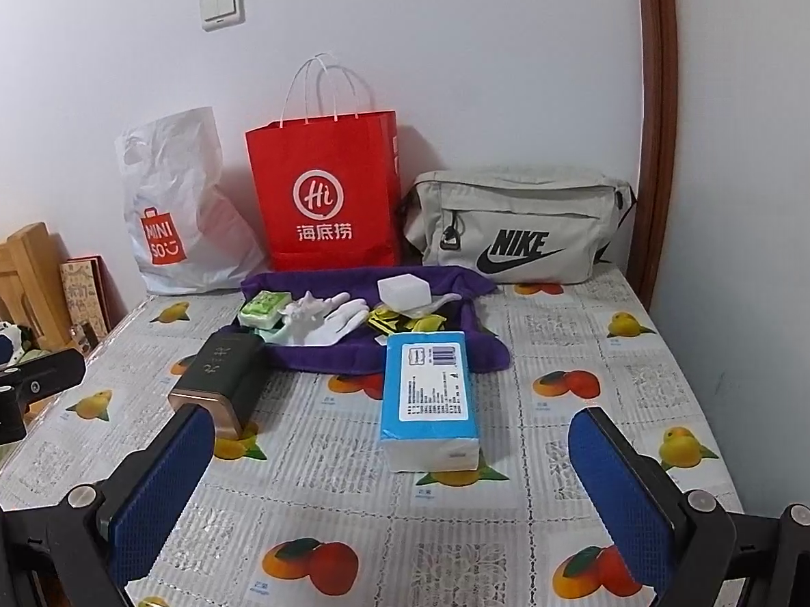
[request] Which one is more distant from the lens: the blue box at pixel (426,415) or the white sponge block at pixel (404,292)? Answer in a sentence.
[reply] I think the white sponge block.
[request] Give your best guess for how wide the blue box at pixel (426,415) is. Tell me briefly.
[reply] Best guess: 8.6 cm.
